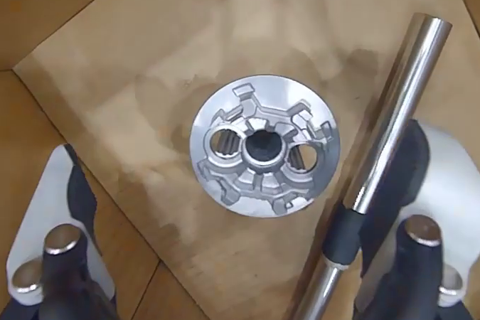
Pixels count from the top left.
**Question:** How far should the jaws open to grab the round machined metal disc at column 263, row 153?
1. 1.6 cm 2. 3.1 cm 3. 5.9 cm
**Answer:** 3

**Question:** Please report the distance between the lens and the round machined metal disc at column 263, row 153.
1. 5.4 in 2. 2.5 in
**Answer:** 1

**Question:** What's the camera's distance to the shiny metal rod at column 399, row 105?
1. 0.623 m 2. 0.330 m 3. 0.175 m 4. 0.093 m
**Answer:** 3

